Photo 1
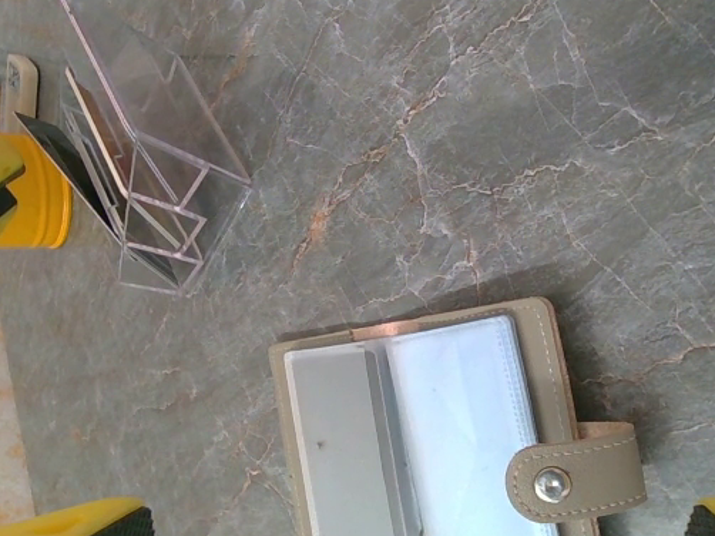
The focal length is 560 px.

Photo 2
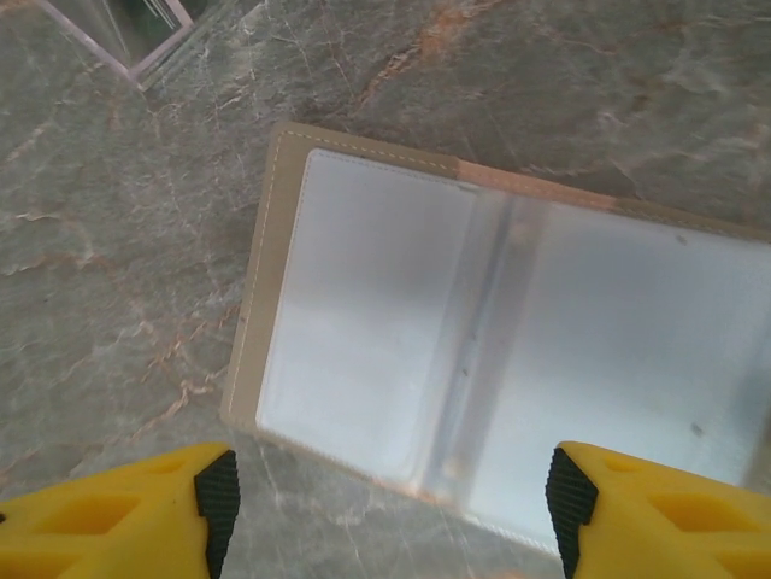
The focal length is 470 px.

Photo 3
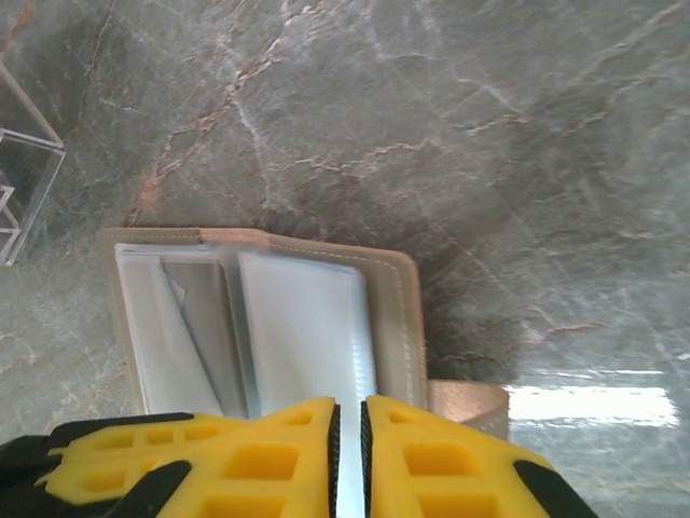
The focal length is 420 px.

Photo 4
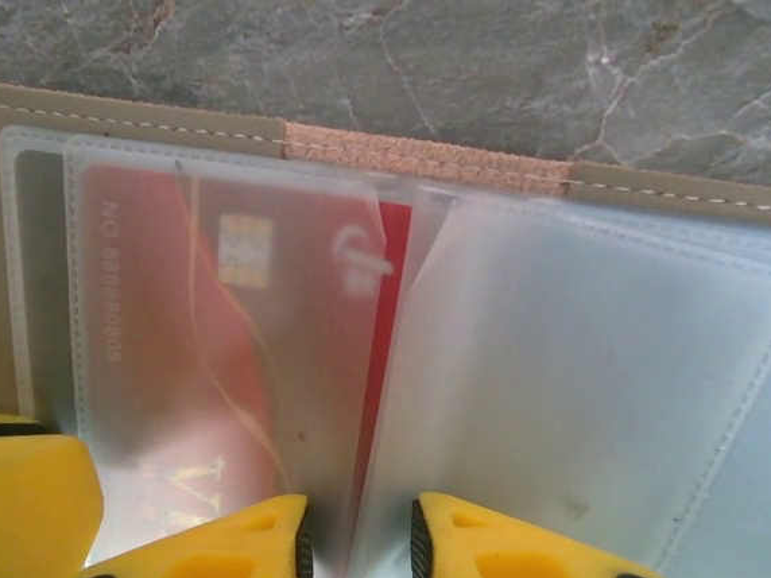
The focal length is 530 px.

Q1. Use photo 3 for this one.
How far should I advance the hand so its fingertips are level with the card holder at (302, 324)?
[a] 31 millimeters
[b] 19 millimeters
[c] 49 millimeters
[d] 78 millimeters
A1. c

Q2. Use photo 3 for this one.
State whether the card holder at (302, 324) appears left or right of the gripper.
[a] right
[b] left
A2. b

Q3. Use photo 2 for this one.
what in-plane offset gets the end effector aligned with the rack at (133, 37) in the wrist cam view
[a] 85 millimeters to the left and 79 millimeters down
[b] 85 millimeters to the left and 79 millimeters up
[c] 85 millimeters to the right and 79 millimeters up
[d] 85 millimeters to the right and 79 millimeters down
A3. b

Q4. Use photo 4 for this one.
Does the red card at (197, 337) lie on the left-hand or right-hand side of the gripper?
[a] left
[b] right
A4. a

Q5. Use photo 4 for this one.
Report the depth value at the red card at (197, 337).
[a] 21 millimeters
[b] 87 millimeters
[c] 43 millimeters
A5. b

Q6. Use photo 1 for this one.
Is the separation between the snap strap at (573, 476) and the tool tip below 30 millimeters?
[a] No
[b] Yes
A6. a

